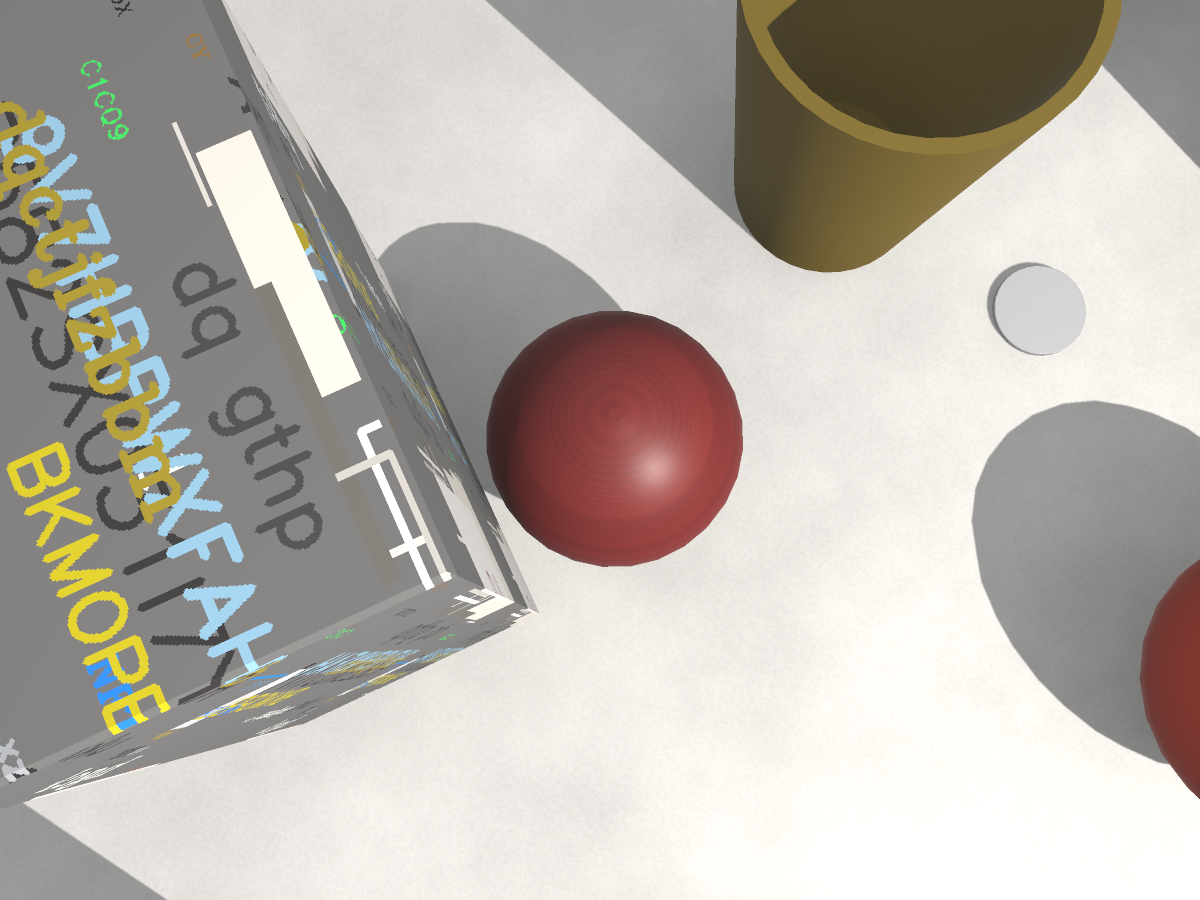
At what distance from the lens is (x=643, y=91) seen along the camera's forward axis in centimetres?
30.9

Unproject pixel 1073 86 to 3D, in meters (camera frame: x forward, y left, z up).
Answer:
(0.205, -0.081, 0.062)

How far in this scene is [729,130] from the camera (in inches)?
12.11

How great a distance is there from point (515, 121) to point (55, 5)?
0.183 meters

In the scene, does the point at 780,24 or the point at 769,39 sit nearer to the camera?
the point at 769,39

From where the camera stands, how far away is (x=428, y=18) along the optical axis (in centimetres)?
31.2

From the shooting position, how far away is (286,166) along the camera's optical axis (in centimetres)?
14.5

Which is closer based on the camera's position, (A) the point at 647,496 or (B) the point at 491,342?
(A) the point at 647,496

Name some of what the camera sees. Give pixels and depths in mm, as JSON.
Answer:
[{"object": "cup", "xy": [898, 83], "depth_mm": 288}, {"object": "ball", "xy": [614, 438], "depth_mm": 238}]

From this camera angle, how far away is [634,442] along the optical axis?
0.238 m

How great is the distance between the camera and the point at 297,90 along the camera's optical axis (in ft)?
1.015

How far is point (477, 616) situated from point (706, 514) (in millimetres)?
72

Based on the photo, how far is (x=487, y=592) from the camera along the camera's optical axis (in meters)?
0.160

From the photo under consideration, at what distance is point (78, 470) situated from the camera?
0.407 feet

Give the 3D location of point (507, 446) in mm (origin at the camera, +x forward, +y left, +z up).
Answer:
(249, 19, 1)

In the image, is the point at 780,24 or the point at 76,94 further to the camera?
the point at 780,24

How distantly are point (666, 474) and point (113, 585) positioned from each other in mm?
134

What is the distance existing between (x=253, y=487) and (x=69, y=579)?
0.021 m
